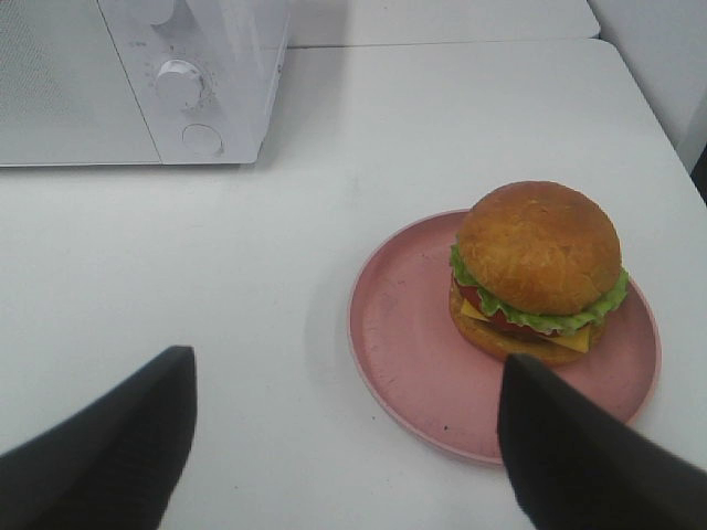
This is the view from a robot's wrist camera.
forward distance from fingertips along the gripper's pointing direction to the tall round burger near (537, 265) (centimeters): 19.7
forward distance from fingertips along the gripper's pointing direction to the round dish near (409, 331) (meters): 0.251
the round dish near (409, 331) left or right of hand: right
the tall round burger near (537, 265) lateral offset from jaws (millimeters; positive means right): +112
